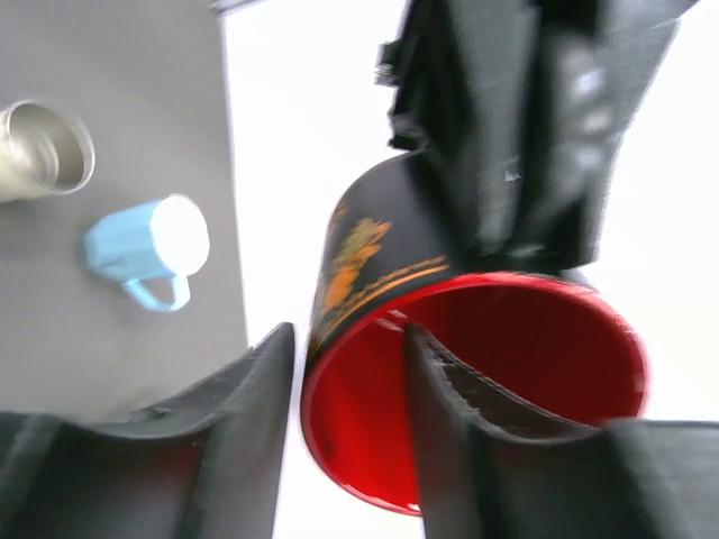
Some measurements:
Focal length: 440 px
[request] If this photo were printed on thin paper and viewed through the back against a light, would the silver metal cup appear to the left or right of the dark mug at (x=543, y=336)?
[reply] right
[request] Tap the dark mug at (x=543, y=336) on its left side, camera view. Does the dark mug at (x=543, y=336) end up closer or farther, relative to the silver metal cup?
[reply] farther
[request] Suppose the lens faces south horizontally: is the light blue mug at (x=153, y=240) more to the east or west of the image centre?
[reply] east
